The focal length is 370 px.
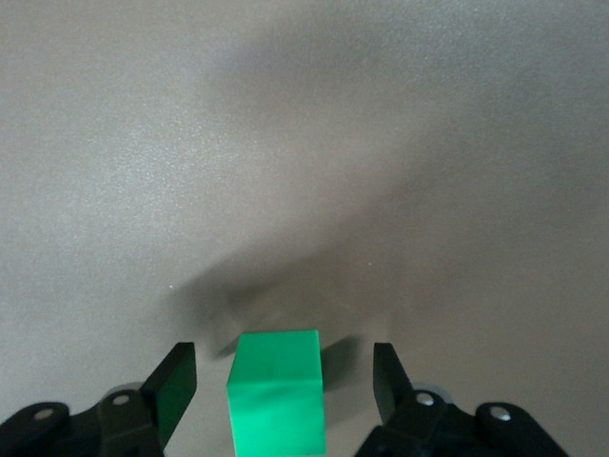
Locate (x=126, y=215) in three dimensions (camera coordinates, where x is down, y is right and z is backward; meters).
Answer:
(-0.007, -0.073, -0.148)

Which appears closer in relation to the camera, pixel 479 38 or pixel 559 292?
pixel 479 38

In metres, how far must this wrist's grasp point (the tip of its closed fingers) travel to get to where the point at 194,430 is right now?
0.056

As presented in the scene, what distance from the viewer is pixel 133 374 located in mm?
168

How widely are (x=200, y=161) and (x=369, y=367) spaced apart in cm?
11.5

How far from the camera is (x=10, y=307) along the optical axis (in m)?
0.158

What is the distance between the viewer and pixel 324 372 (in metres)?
0.168

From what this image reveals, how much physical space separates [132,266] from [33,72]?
8.0cm

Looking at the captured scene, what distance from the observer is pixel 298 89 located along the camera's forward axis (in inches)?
5.31

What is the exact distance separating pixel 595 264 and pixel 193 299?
170 mm

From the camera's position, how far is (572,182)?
144 millimetres

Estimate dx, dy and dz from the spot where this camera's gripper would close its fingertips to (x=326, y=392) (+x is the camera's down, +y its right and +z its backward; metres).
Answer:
(0.012, 0.019, -0.006)

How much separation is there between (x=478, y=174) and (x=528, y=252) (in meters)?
0.041

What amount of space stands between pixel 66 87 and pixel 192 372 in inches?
4.71

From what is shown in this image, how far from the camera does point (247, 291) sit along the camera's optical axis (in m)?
0.157

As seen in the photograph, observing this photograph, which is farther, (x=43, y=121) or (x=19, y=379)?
(x=19, y=379)

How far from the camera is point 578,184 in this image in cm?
14.4

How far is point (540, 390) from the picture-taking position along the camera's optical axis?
0.559 ft

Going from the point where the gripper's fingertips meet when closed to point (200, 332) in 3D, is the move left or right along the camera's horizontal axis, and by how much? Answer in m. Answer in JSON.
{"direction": "left", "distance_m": 0.037}

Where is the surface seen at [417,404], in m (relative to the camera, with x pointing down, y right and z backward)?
(0.050, 0.032, -0.106)

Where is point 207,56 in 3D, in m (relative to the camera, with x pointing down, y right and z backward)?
(-0.063, -0.036, -0.132)

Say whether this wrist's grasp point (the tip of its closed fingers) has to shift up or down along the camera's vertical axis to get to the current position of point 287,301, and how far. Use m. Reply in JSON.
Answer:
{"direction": "up", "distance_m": 0.033}

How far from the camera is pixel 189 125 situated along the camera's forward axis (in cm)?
13.8

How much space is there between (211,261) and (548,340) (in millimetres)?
152
